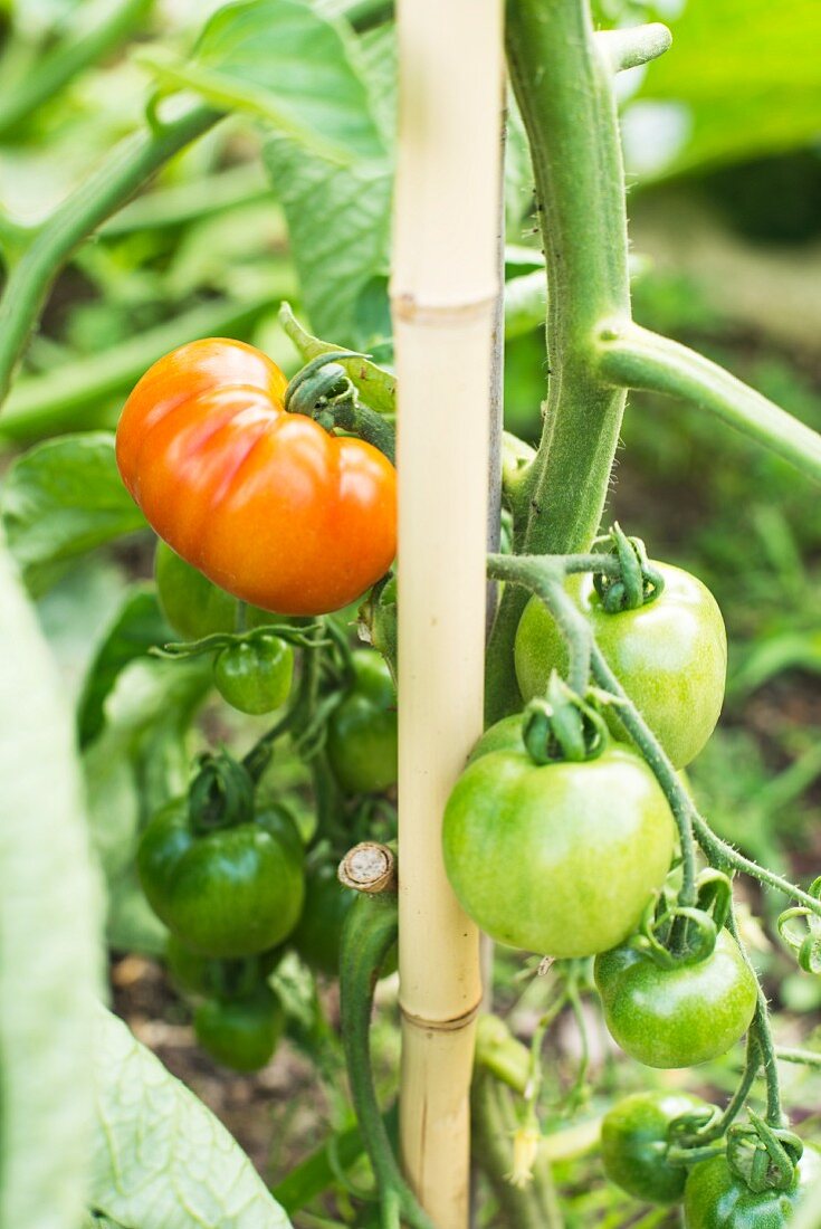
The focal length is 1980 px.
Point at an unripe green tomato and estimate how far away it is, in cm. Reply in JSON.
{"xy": [559, 849], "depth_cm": 44.4}
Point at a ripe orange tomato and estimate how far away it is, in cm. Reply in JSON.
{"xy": [255, 480], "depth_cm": 49.1}
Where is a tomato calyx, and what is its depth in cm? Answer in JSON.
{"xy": [241, 638], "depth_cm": 54.9}
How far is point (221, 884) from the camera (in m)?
0.60
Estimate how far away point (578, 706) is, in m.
0.45
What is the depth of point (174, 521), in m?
0.51
